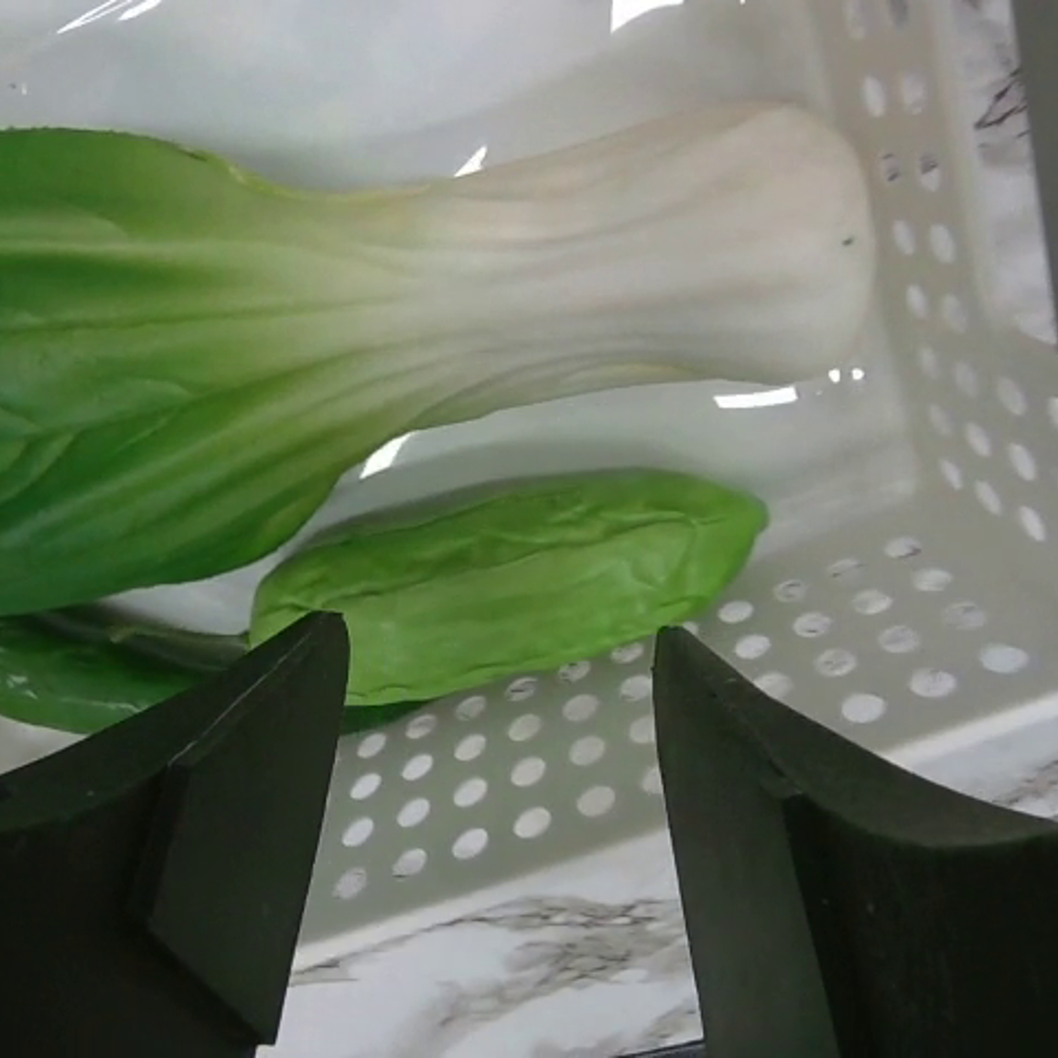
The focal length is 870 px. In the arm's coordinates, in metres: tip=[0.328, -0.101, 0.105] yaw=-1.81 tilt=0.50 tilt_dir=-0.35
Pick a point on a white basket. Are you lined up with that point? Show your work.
White basket: at (968, 571)
Where the gripper would land: (490, 538)
Error right in the picture ≈ 0.110 m
Error up in the picture ≈ -0.009 m
Picture right, in the arm's axes = (cos(yaw), sin(yaw)) = (cos(-1.81), sin(-1.81)) = (-0.237, -0.972)
Picture up, in the arm's axes = (-sin(yaw), cos(yaw)) = (0.972, -0.237)
Move = error right × picture right + error up × picture up = 0.110 × (-0.237, -0.972) + (-0.009) × (0.972, -0.237) = (-0.035, -0.105) m
Target = tip + move = (0.328, -0.101) + (-0.035, -0.105) = (0.293, -0.206) m
Length of the move = √((-0.035)² + (-0.105)²) = 0.111 m
Lined up (within 0.02 m)? 0.111 ≥ 0.02, so no
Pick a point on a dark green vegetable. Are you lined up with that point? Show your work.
Dark green vegetable: at (468, 589)
Where the gripper would land: (490, 538)
Error right in the picture ≈ -0.006 m
Error up in the picture ≈ -0.010 m
Picture right, in the arm's axes = (cos(yaw), sin(yaw)) = (cos(-1.81), sin(-1.81)) = (-0.237, -0.972)
Picture up, in the arm's axes = (-sin(yaw), cos(yaw)) = (0.972, -0.237)
Move = error right × picture right + error up × picture up = -0.006 × (-0.237, -0.972) + (-0.010) × (0.972, -0.237) = (-0.008, 0.008) m
Target = tip + move = (0.328, -0.101) + (-0.008, 0.008) = (0.320, -0.093) m
Length of the move = √((-0.008)² + 0.008²) = 0.011 m
Lined up (within 0.02 m)? 0.011 < 0.02, so yes
